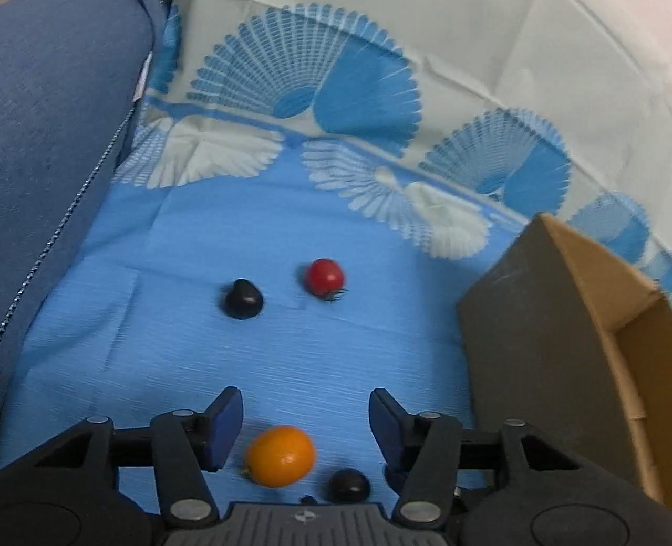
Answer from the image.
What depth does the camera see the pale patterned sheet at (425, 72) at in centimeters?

About 42.7 cm

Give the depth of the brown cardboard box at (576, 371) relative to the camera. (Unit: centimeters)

About 23.0 cm

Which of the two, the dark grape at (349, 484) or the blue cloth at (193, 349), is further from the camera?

The blue cloth

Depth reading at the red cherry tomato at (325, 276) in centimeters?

About 31.6 cm

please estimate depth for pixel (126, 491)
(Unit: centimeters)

About 16.5 cm

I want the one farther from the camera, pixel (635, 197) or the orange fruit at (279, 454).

Pixel (635, 197)

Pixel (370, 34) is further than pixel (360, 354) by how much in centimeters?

About 8.7 cm

